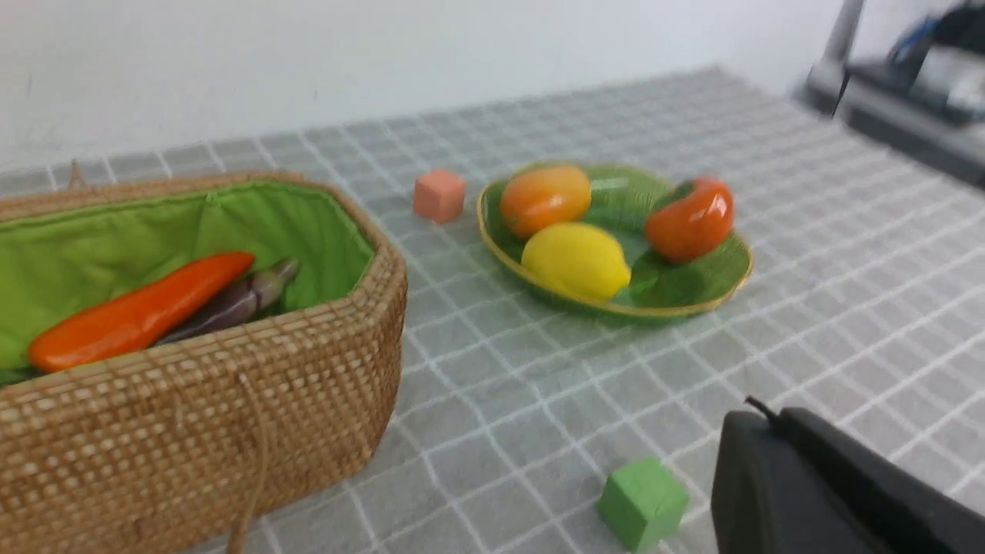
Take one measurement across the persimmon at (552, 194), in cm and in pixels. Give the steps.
Actual size ≈ 9.2 cm
Endpoints: (501, 214), (589, 181)
Apparent size = √((589 - 501)² + (214 - 181)²) = 94 px
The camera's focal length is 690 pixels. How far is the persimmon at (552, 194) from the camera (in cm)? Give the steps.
Depth = focal length × actual size / apparent size = 690 × 9.2 / 94 = 67.5 cm
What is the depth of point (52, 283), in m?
0.41
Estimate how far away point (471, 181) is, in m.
0.76
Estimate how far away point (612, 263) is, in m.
0.56
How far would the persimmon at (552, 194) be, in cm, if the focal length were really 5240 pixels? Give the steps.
Depth = focal length × actual size / apparent size = 5240 × 9.2 / 94 = 512.9 cm
